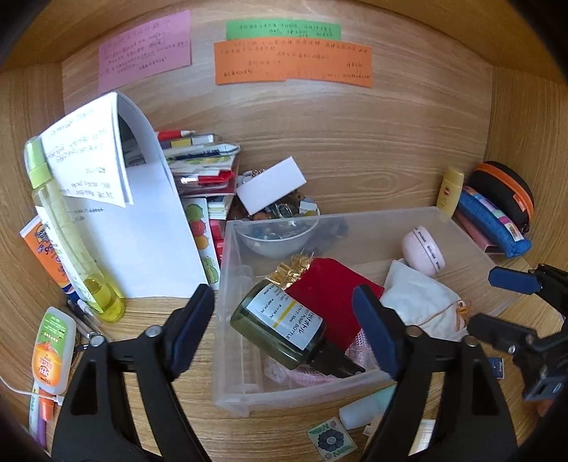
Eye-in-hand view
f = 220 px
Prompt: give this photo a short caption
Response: gripper over a cluttered wooden shelf

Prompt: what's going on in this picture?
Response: a black gripper is reaching toward a clear plastic bin holding a dark bottle, a red pouch and other bits, with books, bottles and papers around it.

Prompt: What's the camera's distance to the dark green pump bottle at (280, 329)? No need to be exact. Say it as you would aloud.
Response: Eleven centimetres

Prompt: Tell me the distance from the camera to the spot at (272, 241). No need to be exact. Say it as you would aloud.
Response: Twenty-two centimetres

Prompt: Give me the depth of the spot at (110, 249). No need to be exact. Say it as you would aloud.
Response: Eighteen centimetres

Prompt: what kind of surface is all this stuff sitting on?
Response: a light wood-grain shelf

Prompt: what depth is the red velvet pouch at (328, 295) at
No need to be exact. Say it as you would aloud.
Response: Sixteen centimetres

